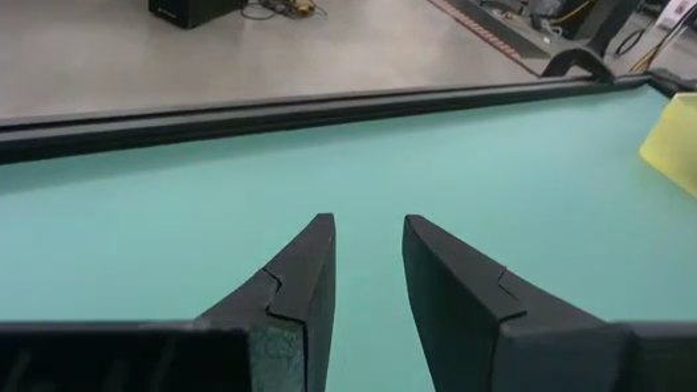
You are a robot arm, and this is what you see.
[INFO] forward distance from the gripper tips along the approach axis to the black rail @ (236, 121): 18.4 centimetres.
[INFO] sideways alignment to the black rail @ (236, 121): Left by 7.6 centimetres.
